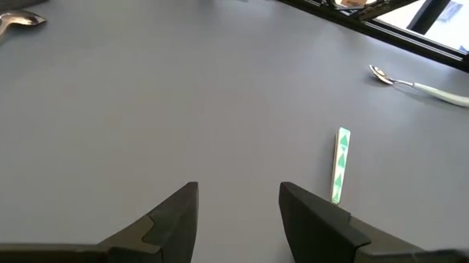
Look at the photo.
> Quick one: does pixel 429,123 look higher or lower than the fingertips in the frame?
Higher.
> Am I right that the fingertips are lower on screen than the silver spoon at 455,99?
Yes.
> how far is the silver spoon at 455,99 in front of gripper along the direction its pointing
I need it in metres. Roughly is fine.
0.27 m.
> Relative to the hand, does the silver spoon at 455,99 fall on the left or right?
Right.
